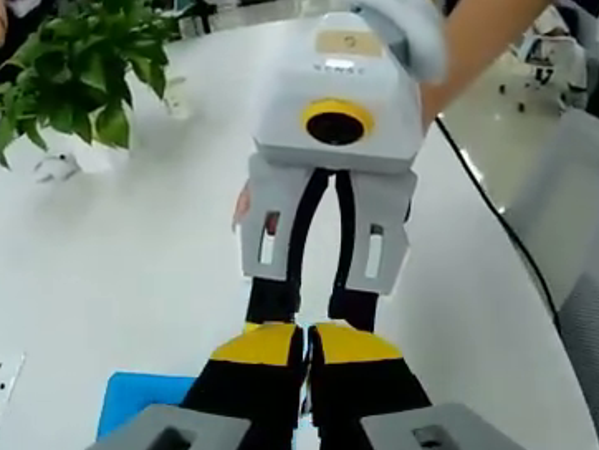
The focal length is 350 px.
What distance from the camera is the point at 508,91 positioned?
228.3cm

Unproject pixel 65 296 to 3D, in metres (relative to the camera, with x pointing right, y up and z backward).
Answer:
(-0.300, -0.106, -0.374)

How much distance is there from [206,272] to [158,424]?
0.34 m

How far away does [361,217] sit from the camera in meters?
0.17

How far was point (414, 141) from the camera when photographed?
141 millimetres

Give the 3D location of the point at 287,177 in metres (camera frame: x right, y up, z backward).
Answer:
(-0.006, 0.024, -0.175)

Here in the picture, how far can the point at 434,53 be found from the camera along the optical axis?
0.12 metres

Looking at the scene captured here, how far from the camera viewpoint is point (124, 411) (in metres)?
0.24

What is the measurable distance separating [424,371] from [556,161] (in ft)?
0.86

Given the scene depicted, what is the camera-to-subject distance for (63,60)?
411mm

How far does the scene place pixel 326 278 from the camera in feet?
1.20

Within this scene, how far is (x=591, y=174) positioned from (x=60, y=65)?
28.27 inches

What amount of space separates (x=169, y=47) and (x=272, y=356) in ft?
5.61

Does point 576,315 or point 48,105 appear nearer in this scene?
point 576,315

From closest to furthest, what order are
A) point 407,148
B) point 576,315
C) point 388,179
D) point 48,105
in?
point 407,148, point 388,179, point 576,315, point 48,105

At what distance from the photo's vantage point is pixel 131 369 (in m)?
0.30

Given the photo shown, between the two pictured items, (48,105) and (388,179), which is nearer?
(388,179)

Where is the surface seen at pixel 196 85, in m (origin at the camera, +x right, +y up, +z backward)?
(-0.294, 0.384, -0.894)

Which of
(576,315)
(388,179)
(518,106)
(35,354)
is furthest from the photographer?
(518,106)

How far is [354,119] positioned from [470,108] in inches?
98.57

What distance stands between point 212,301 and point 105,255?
18.9 centimetres

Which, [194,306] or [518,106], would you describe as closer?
[194,306]

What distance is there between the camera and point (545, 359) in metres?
0.24
